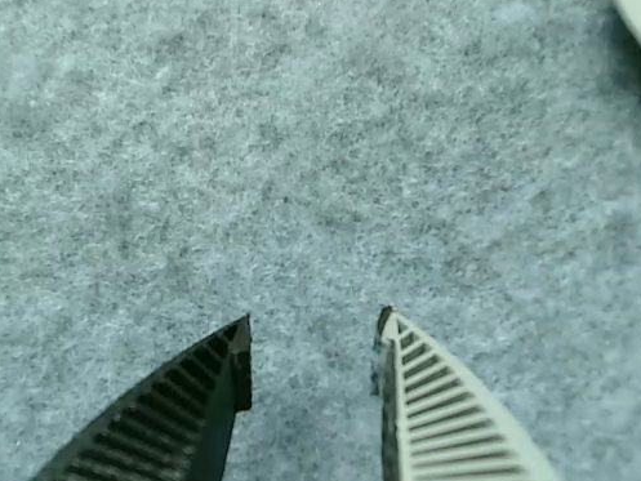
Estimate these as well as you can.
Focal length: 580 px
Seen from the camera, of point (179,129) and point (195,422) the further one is point (179,129).
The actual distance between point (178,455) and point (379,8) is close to 11.0cm.
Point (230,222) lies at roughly 13.6cm from the camera.
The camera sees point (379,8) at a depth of 14.2cm.
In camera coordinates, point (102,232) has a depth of 13.5cm.
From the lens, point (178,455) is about 8.5cm away.
